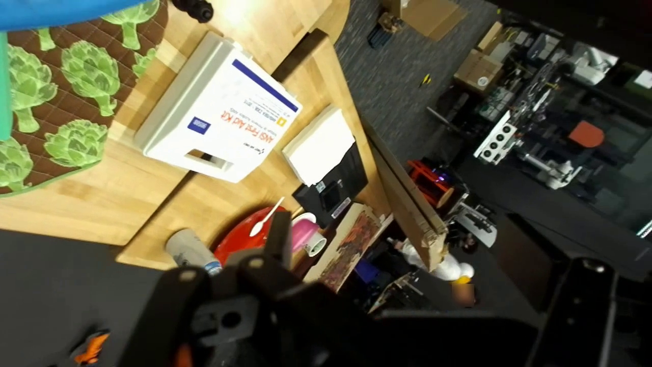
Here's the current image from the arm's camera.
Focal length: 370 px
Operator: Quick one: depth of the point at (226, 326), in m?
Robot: About 0.11 m
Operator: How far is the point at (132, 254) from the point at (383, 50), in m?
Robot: About 1.90 m
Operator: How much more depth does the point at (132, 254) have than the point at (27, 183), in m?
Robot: About 0.23 m
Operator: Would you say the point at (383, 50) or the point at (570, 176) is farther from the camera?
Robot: The point at (570, 176)
